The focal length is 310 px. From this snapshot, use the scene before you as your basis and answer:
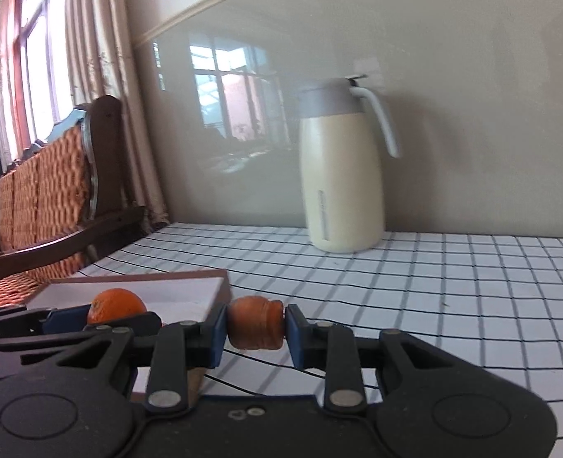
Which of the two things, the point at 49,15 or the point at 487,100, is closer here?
the point at 487,100

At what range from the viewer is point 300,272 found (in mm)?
452

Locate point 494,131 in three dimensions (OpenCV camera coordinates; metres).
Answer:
(0.368, -0.168, 0.420)

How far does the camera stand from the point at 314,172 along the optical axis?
1.540ft

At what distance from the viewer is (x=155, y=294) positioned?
400 mm

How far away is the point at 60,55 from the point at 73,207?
1.062 m

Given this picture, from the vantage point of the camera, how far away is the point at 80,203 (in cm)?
70.9

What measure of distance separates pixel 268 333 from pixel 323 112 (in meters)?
0.382

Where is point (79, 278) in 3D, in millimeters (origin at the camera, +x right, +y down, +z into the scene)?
(-321, 78, 413)

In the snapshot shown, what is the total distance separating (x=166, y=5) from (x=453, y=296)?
937 millimetres

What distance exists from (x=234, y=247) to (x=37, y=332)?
45.1 cm

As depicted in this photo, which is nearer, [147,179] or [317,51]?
[317,51]

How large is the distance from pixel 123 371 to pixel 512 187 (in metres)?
0.590

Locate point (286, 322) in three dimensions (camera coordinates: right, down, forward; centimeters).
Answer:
(0.2, 4.0, 12.7)

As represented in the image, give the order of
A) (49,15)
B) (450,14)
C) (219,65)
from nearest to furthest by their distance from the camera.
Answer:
(450,14) → (219,65) → (49,15)

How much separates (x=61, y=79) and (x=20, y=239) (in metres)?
0.833

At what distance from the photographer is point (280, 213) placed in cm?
68.2

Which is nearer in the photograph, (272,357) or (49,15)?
(272,357)

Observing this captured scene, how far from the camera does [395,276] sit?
39.7 centimetres

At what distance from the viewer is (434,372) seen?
0.205 feet

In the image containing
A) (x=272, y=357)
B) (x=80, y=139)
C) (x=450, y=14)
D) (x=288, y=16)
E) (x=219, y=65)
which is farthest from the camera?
(x=80, y=139)

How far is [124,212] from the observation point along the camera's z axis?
746mm

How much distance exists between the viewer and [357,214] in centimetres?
46.4
